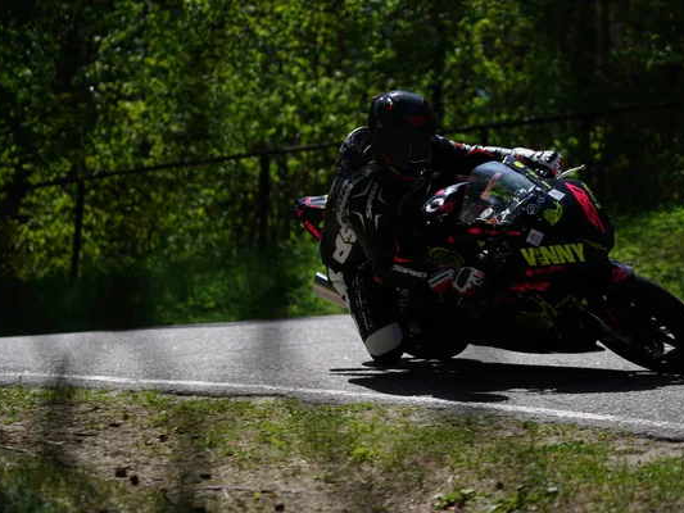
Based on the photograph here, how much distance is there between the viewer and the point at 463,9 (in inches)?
2090

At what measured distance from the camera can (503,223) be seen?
15936 millimetres

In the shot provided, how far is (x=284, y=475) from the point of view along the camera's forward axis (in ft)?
39.1

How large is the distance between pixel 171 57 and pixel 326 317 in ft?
89.1

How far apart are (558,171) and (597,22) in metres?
38.2

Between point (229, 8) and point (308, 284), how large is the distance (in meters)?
20.4

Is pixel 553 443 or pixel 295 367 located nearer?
pixel 553 443

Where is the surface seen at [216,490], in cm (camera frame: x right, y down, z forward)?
(-49, 92, 1153)

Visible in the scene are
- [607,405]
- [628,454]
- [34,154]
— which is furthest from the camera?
[34,154]

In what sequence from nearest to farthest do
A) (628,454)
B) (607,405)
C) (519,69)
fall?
(628,454), (607,405), (519,69)

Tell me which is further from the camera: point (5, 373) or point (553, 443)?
point (5, 373)

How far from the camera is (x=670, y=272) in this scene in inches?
1180

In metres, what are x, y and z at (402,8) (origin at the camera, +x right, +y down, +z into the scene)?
(1.12, -4.59, 54.44)

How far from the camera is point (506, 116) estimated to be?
5425 cm

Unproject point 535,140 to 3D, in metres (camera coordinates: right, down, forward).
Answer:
(3.00, -1.80, 45.56)

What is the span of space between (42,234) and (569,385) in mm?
33230

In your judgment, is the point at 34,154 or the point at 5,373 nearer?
the point at 5,373

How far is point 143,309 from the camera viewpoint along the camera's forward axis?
33.1 m

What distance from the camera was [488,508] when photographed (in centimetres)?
1064

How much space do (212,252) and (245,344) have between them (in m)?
17.0

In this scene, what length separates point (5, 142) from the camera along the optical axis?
47227mm

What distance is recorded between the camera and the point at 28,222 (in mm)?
50227

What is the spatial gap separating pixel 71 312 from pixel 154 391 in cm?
1744
